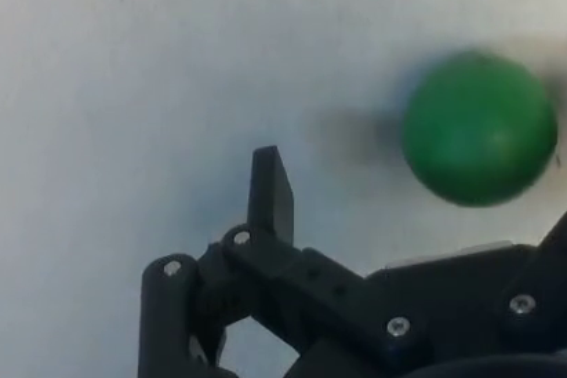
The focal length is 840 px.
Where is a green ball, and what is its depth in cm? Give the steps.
Position in the image: (479, 119)
Edge pixels: (429, 186), (530, 74)
Span in the image = √((530 − 429)² + (186 − 74)²) = 151 px
True span ≈ 4.1 cm
Distance = focal length × true span ÷ span in the image = 840 × 4.1 ÷ 151 = 22.8 cm
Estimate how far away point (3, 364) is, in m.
0.367
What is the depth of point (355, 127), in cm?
26.8
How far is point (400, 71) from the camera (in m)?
0.253
